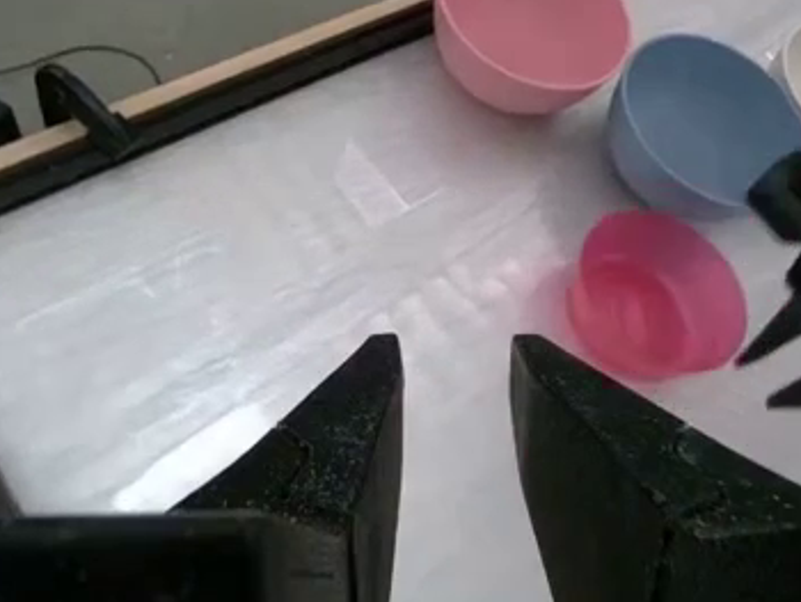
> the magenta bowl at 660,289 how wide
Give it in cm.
Somewhere near 12.9 cm.
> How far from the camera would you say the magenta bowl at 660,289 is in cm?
I'd estimate 54.1 cm.
